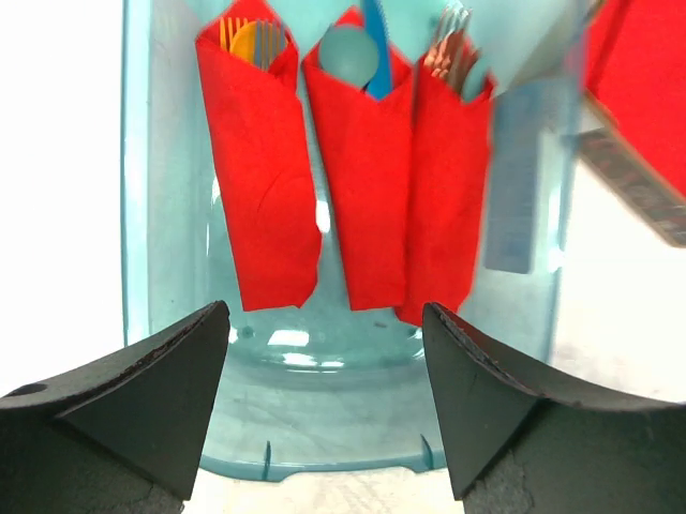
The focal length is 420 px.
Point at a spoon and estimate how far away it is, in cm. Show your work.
Pixel: (348, 54)
Edges: (323, 38), (376, 68)
Apparent span = √((376 - 323)² + (68 - 38)²) = 61 px
Real span ≈ 4.2 cm
Depth = focal length · real span / apparent span = 420 · 4.2 / 61 = 28.9 cm
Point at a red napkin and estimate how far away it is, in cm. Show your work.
Pixel: (253, 107)
Edges: (248, 63), (279, 306)
Apparent span = √((279 - 248)² + (306 - 63)²) = 245 px
Real span ≈ 15.7 cm
Depth = focal length · real span / apparent span = 420 · 15.7 / 245 = 26.9 cm
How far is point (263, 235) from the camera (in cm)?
27.6
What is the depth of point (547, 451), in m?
0.06
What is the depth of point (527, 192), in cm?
27.1
